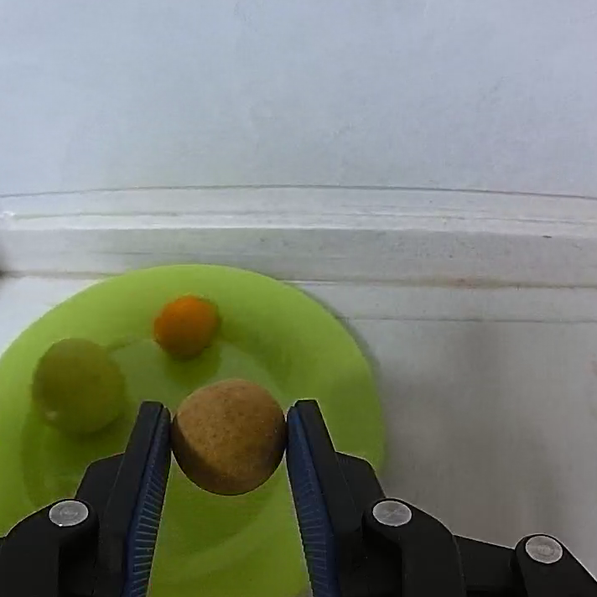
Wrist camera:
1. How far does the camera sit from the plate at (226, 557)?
0.205 m
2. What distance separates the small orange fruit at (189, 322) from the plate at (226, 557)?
0.127 m
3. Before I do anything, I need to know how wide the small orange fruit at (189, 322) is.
0.033 m
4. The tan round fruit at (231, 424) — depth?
0.113 m
